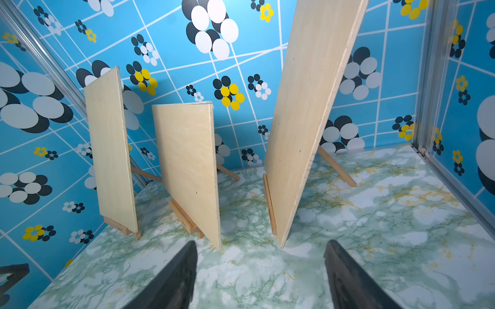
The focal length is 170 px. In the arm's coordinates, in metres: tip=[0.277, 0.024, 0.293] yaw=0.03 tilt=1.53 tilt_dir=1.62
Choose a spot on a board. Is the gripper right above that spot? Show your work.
Board: pixel (183, 121)
Where the gripper would land: below the picture
Gap right in the picture ≈ -0.183 m
Gap up in the picture ≈ 0.323 m
Picture right, in the arm's axes = (cos(yaw), sin(yaw)) = (cos(0.03), sin(0.03)) = (1.000, 0.030)
Picture up, in the arm's axes = (-sin(yaw), cos(yaw)) = (-0.030, 1.000)
Move = gap right × picture right + gap up × picture up = -0.183 × (1.000, 0.030) + 0.323 × (-0.030, 1.000) = (-0.193, 0.318) m
Goal = tip + move = (0.277, 0.024) + (-0.193, 0.318) = (0.084, 0.342) m
Length of the move = √((-0.193)² + 0.318²) = 0.372 m
Lined up (within 0.02 m)? 0.372 ≥ 0.02, so no
